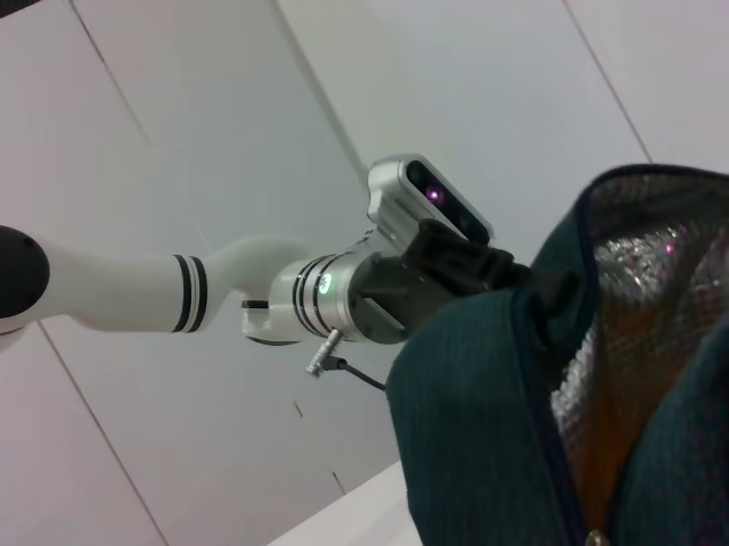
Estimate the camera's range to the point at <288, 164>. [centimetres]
154.7

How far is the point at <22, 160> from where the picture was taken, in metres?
1.483

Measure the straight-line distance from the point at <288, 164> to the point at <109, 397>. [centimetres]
63.9

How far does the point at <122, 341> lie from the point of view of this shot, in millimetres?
1502

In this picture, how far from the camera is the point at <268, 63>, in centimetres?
154.5

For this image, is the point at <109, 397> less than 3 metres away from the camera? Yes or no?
yes

